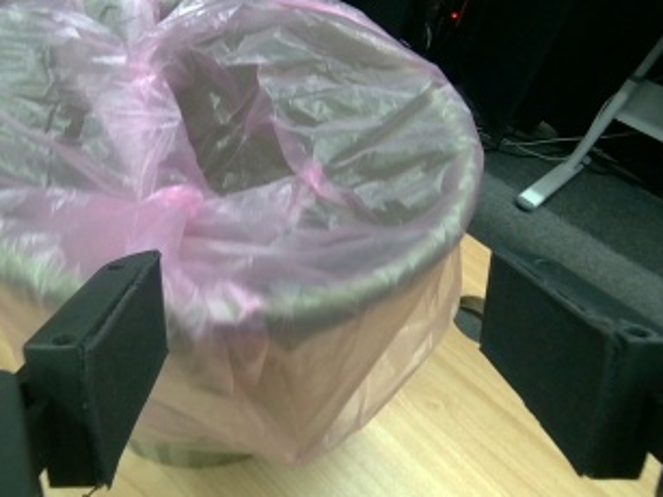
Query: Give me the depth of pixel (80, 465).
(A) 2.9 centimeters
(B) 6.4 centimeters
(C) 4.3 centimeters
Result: (B)
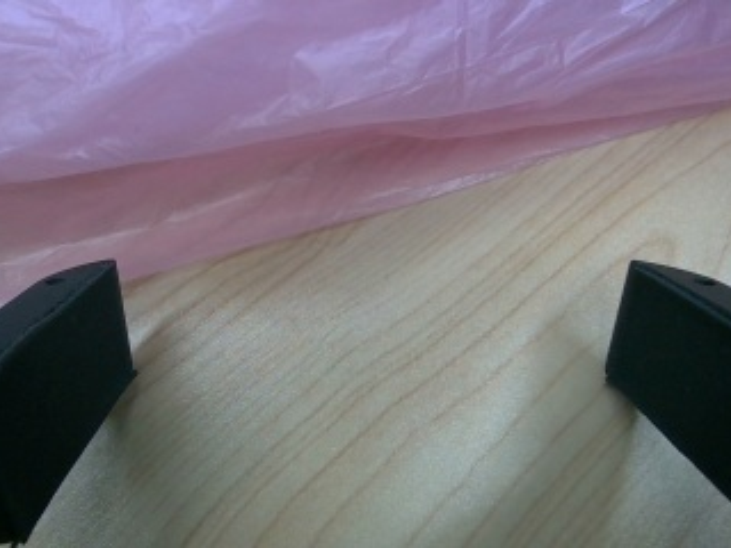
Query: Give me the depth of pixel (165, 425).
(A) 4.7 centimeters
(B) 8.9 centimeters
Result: (B)
